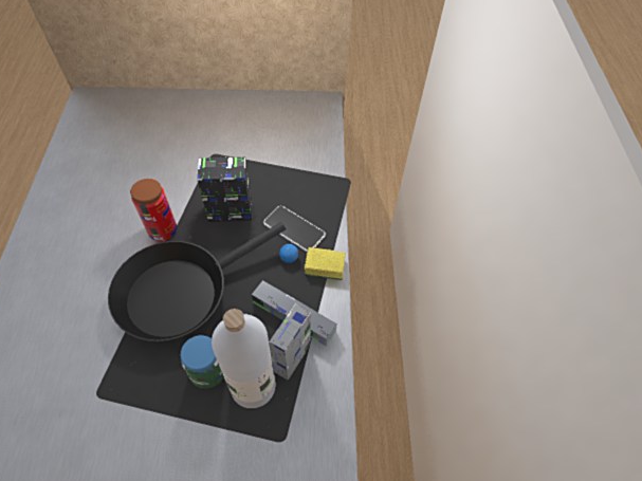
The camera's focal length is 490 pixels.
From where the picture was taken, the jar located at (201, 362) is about 890 mm away.
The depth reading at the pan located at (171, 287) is 1087 mm.
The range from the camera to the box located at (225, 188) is 1094 mm.
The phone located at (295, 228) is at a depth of 1178 mm.
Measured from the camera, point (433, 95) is 1379 mm away.
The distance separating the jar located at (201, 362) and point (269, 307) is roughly 200 mm.
